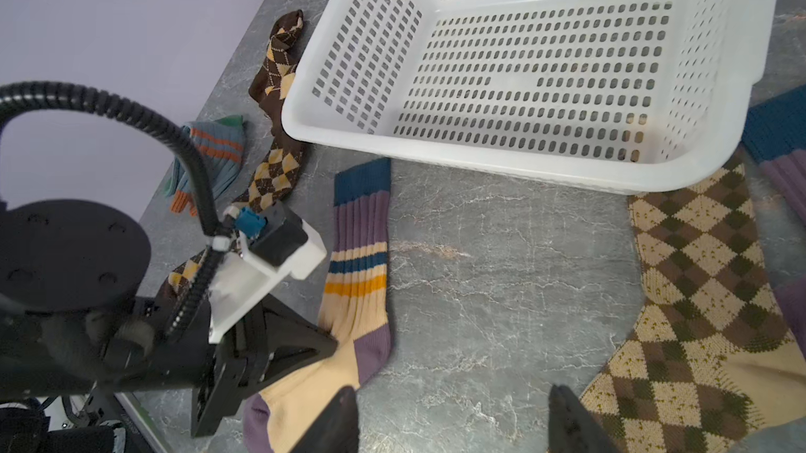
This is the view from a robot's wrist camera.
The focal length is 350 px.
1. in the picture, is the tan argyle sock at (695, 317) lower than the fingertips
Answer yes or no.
No
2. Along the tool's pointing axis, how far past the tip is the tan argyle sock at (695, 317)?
Approximately 0.114 meters
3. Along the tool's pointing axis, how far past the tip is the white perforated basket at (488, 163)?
Approximately 0.148 meters
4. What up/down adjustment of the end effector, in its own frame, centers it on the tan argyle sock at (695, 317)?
Down 0.073 meters
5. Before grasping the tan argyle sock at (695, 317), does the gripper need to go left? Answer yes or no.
No
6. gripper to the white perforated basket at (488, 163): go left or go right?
Right
